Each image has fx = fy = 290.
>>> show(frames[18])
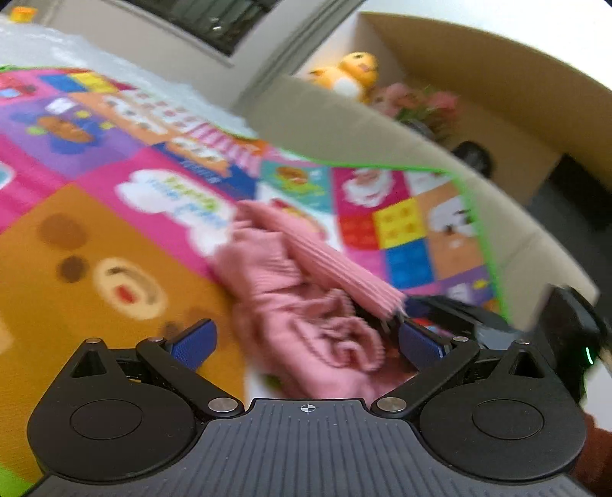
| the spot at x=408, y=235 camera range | 55.9 cm |
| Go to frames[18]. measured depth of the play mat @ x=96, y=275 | 14.0 cm |
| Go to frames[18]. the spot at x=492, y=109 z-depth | 102.0 cm |
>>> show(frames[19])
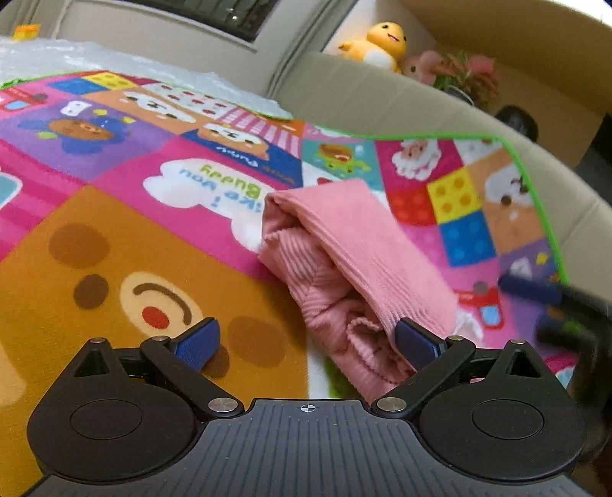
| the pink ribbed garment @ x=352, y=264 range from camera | 14.9 cm |
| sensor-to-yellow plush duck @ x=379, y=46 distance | 101.1 cm |
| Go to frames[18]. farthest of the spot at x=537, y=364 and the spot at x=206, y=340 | the spot at x=206, y=340 |
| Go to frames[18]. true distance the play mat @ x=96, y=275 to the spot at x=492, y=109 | 150.7 cm |
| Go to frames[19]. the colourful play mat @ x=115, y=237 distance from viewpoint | 14.8 cm |
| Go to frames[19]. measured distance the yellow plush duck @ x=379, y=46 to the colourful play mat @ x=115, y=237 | 133.8 cm |
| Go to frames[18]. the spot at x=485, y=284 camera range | 43.3 cm |
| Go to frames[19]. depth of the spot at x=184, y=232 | 19.3 cm |
